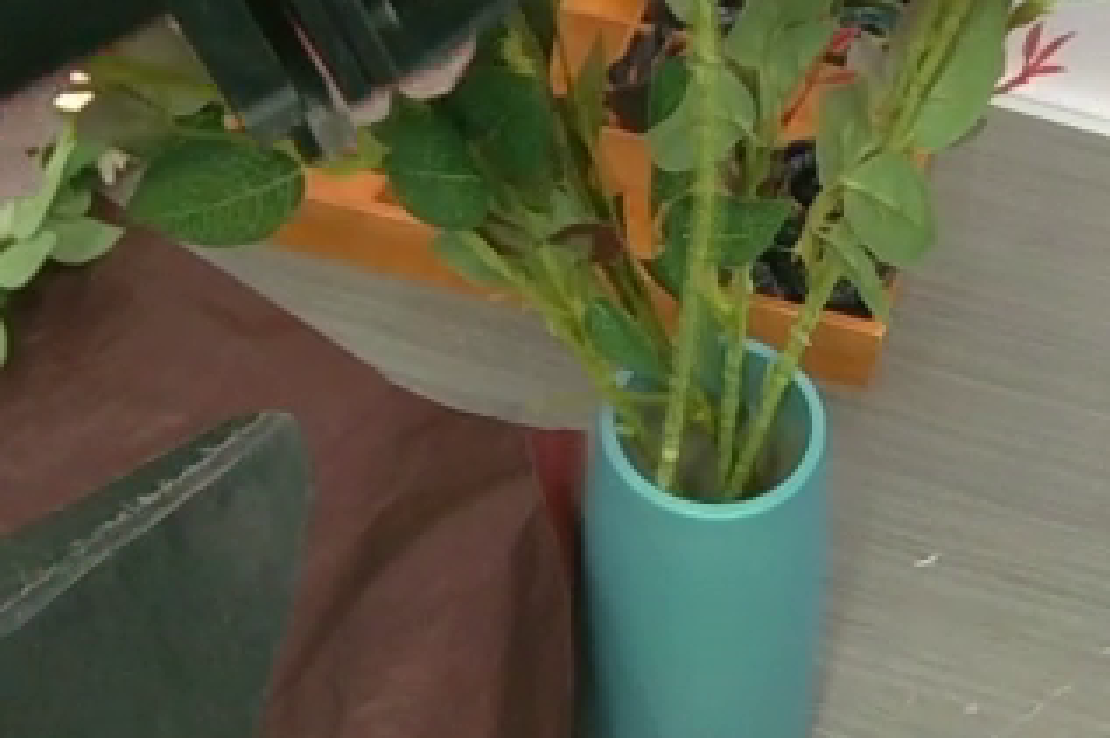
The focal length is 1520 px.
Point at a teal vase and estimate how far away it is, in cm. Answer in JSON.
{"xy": [698, 568], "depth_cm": 46.9}
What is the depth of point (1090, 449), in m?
0.74
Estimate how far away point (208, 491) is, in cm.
12.7
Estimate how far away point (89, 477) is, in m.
0.68
